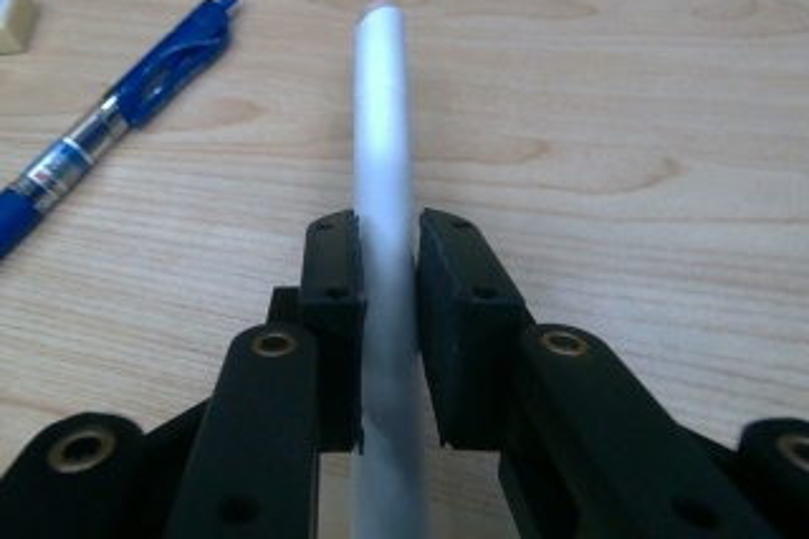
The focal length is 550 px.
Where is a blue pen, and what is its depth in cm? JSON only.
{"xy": [193, 44], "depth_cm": 17.2}
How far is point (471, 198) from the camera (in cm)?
14.6
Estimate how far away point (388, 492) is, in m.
0.08
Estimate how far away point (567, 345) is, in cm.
7.2
